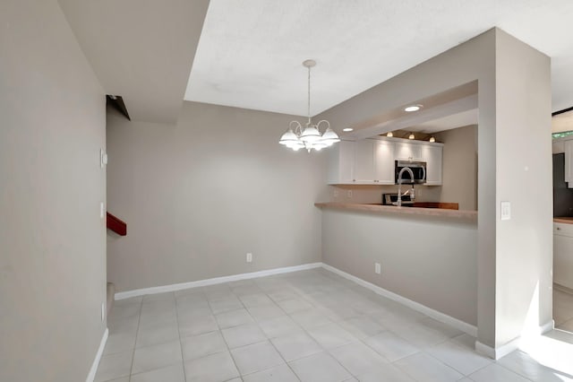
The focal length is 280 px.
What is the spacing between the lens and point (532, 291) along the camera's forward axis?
246 cm

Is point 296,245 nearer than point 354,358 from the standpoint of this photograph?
No

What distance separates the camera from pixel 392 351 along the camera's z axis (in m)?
2.29

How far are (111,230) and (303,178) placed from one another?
2831 mm

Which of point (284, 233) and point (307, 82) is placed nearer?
point (307, 82)

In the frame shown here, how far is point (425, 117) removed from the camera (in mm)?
3383

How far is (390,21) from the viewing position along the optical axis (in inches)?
81.2

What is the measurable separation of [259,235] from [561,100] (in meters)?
4.54

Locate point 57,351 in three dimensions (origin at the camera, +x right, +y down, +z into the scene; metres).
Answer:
(-1.08, 0.75, 1.30)

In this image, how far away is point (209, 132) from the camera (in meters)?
3.96

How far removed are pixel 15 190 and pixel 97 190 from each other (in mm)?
1377

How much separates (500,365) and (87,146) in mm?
3428

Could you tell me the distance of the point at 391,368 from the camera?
2.06 meters

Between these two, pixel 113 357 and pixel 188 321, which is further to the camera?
pixel 188 321

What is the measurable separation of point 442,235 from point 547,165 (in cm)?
113

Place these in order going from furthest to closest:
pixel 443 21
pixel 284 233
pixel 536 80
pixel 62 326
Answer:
1. pixel 284 233
2. pixel 536 80
3. pixel 443 21
4. pixel 62 326

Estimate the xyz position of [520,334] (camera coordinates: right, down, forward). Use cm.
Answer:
(201, 123, 237)

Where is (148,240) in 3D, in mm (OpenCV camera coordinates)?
(-1812, 651, 3604)

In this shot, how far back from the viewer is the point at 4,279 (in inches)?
34.1

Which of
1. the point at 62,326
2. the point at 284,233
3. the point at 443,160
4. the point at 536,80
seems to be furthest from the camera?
the point at 443,160

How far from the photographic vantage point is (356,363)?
2.13 m

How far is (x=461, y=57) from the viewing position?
7.76 feet

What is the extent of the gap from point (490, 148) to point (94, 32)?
112 inches
